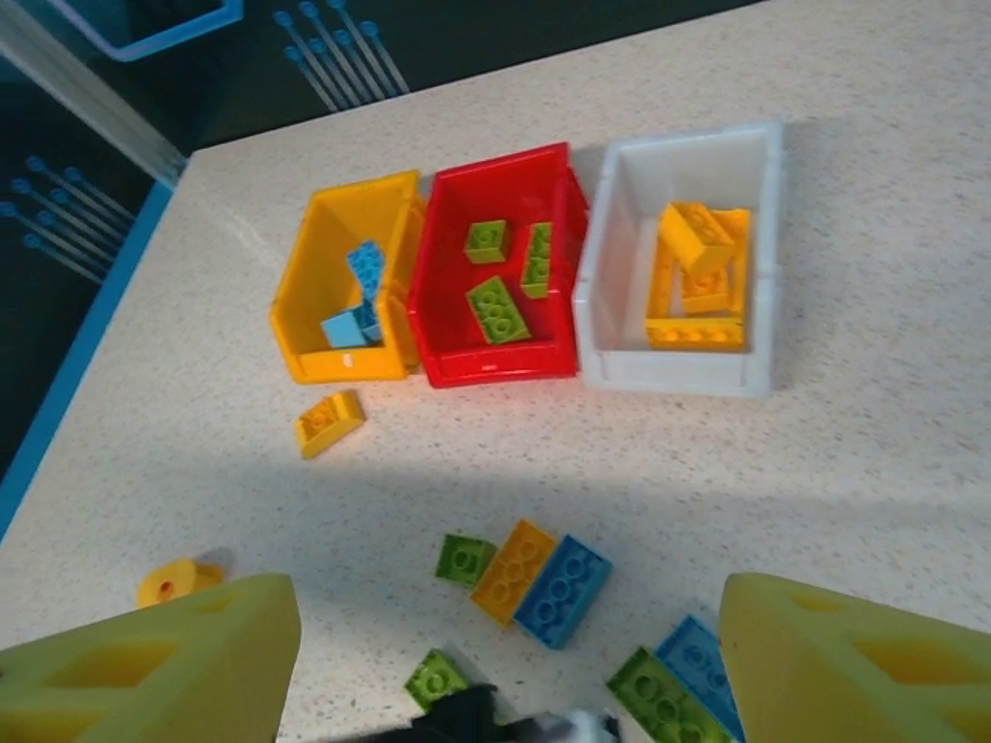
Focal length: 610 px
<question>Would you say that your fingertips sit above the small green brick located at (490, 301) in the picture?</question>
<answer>no</answer>
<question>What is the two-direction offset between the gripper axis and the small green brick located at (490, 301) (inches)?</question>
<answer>left: 0.4 and down: 3.7</answer>
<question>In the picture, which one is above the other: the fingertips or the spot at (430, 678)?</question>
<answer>the fingertips</answer>
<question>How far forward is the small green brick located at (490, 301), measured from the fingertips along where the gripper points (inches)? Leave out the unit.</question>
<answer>16.2</answer>
